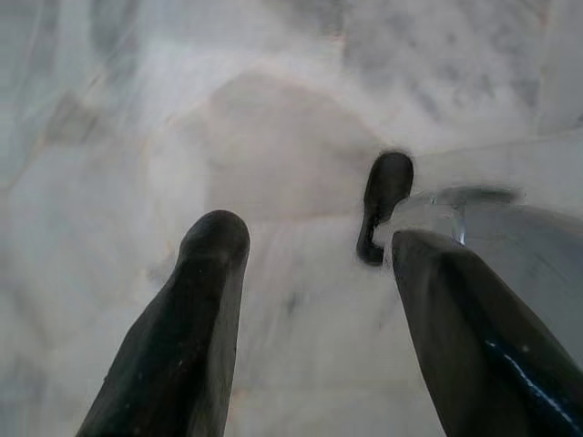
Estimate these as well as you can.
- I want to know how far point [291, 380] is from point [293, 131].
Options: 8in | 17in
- 17in
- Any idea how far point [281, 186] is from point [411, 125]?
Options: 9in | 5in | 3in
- 9in
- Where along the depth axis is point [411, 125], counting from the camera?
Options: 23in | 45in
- 23in
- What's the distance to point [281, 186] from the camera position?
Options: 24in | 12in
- 24in
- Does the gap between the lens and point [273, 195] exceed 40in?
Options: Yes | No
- No
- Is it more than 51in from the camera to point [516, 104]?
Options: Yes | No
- No
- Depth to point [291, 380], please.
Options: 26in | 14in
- 26in
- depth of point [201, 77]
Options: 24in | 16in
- 24in
